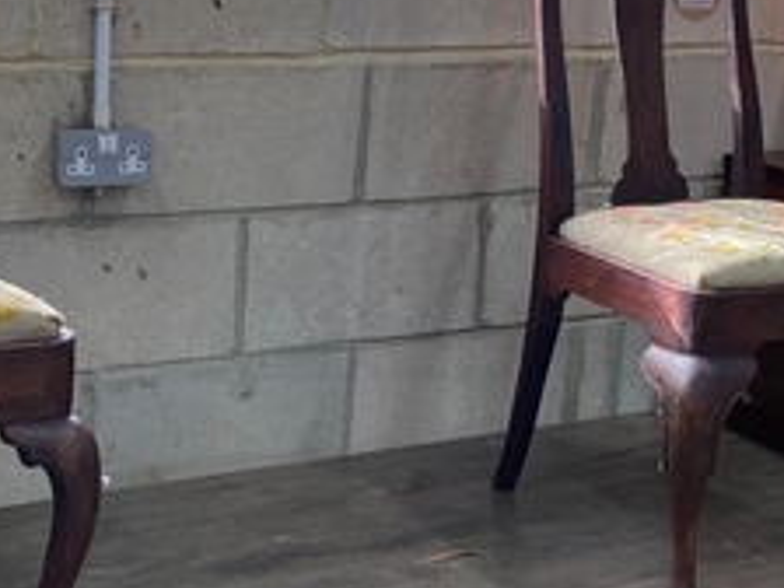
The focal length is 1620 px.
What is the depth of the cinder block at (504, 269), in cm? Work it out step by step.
Opposite edges: (511, 196), (504, 326)
Actual span ≈ 20.6 cm
Apparent span = sqrt((511 - 504)^2 + (326 - 196)^2) = 130 px
Distance from the camera = focal length * actual span / apparent span = 1620 * 20.6 / 130 = 256.7 cm
